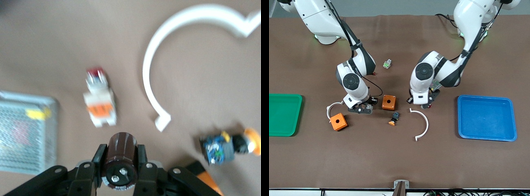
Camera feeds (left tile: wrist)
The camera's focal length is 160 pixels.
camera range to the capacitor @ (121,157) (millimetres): 120
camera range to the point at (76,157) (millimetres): 268
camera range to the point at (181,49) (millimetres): 226
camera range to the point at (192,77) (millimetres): 234
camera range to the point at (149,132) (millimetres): 255
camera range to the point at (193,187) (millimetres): 93
